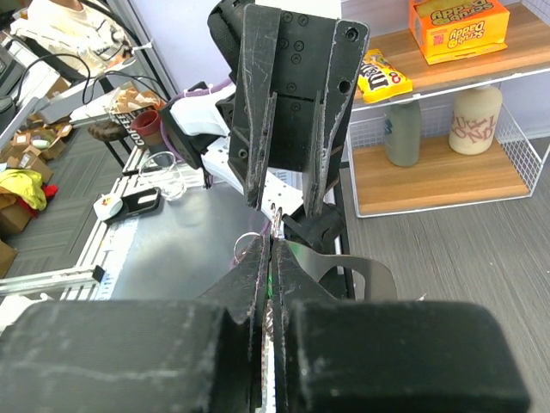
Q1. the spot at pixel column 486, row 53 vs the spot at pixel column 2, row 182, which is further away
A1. spot at pixel column 2, row 182

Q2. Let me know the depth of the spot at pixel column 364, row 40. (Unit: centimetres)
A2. 19.9

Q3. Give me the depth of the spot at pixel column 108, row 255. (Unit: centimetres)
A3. 74.6

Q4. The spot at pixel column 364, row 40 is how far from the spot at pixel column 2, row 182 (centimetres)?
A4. 265.3

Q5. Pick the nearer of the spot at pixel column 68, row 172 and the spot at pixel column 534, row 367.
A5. spot at pixel column 534, row 367

